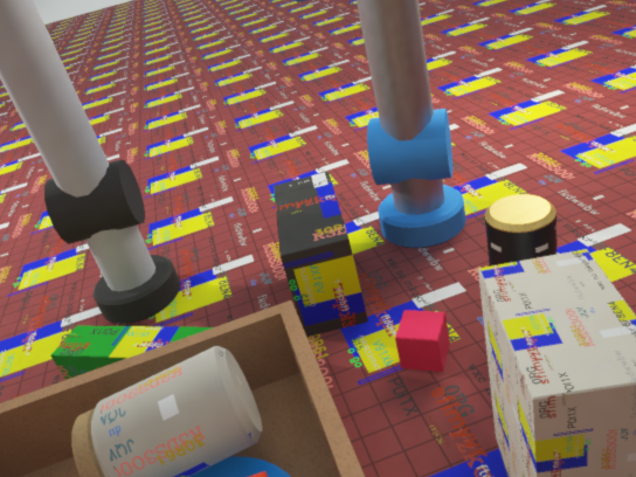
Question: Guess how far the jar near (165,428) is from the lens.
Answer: 406 millimeters.

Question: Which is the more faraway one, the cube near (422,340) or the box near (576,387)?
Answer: The cube.

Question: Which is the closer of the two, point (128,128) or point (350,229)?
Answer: Point (350,229).

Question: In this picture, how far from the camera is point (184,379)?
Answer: 421 millimeters.

